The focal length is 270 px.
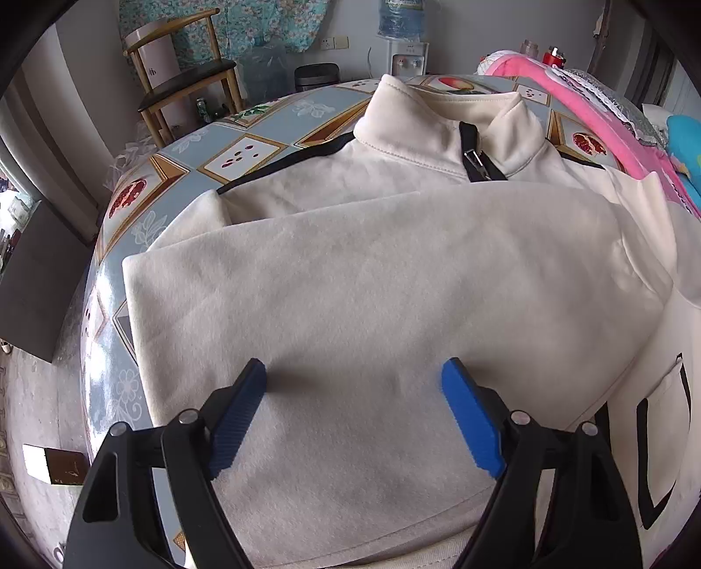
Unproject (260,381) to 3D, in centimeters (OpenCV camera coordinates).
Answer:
(-3.7, 3.5, 10.2)

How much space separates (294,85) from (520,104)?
144.8 cm

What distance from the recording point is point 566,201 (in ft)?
0.492

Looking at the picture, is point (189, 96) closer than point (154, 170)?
No

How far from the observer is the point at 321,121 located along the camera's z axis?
231mm

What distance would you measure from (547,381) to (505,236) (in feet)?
0.290

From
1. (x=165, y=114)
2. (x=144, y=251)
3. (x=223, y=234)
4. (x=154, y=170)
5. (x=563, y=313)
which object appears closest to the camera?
(x=563, y=313)

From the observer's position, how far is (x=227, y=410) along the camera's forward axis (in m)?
0.073

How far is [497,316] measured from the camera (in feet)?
0.379

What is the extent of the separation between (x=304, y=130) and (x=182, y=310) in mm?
201

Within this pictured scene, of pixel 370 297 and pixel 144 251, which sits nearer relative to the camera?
pixel 370 297

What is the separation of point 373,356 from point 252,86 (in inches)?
62.54

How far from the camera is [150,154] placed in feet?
2.823

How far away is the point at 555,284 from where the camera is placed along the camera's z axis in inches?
4.81

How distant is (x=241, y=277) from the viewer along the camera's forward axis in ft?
0.435

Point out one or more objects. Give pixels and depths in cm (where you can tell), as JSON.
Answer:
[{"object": "fruit-patterned blue tablecloth", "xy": [245, 148], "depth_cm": 21.7}, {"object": "dark bin", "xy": [316, 76], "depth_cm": 97.2}, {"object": "water dispenser", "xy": [403, 40]}, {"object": "cream zip-collared fleece jacket", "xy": [373, 280], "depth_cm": 13.3}, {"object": "wooden chair", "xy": [185, 83]}]

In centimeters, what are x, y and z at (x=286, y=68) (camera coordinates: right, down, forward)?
(-34.8, -121.9, 103.9)

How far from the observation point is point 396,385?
10.4 centimetres
